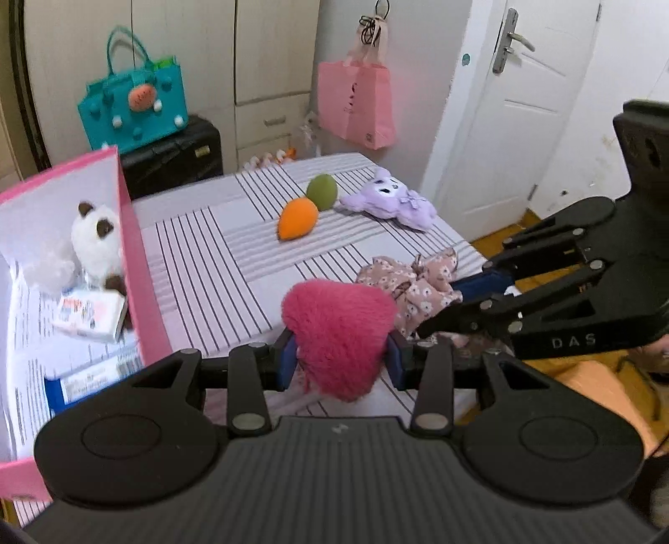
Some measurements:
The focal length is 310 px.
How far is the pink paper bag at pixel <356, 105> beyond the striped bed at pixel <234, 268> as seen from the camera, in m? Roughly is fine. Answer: 0.59 m
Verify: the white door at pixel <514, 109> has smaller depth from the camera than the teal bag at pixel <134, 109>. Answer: Nope
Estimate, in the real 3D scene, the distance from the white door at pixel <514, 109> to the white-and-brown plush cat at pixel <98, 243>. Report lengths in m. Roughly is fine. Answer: 1.16 m
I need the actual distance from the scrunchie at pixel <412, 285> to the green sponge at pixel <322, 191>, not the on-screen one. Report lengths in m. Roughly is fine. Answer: 0.22 m
